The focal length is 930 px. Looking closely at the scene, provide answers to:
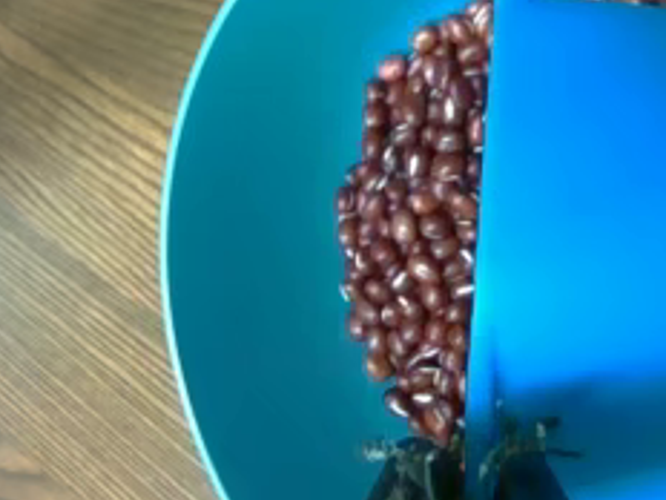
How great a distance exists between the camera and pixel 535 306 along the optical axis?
0.097m

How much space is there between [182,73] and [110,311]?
0.099 metres

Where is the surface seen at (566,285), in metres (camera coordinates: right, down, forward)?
(0.025, 0.004, 0.097)

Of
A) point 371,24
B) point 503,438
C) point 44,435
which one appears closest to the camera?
point 503,438

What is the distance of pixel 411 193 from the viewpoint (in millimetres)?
220

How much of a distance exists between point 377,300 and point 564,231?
0.133 metres

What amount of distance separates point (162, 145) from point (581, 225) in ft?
0.901

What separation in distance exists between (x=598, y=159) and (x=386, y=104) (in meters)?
0.127

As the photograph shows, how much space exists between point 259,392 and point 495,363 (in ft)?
0.426

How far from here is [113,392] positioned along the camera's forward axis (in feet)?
1.269

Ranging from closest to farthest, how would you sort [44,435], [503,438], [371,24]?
1. [503,438]
2. [371,24]
3. [44,435]

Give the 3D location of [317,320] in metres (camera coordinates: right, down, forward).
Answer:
(-0.003, 0.017, 0.233)

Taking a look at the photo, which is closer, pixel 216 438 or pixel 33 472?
pixel 216 438

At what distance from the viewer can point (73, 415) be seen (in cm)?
40.2

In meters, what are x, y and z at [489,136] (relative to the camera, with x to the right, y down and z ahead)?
(0.017, -0.013, 0.101)

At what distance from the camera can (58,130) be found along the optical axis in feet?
1.277

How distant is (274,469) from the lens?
0.708ft

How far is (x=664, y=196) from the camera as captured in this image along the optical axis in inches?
3.89

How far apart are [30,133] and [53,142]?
0.047 ft

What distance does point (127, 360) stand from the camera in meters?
0.379

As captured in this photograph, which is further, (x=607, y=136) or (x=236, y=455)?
(x=236, y=455)

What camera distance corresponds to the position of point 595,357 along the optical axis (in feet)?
0.320
